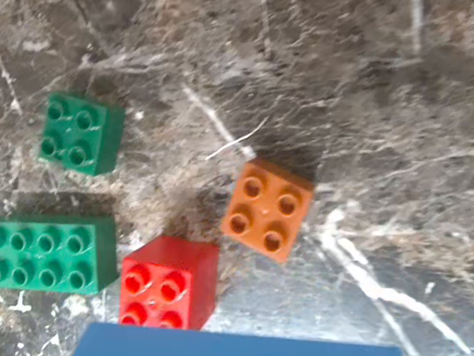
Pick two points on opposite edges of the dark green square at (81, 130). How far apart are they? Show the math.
True size ≈ 3.3 cm
Opposite edges: (72, 170), (89, 99)
Apparent size = sqrt((89 - 72)^2 + (170 - 99)^2) = 73 px
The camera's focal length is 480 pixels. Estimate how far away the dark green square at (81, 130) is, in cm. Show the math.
Distance = focal length * true size / apparent size = 480 * 3.3 / 73 = 21.7 cm
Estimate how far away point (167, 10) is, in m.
0.232
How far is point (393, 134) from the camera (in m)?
0.208
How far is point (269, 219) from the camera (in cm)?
20.5
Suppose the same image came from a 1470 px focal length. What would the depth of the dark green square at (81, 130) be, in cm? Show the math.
Distance = focal length * true size / apparent size = 1470 * 3.3 / 73 = 66.5 cm
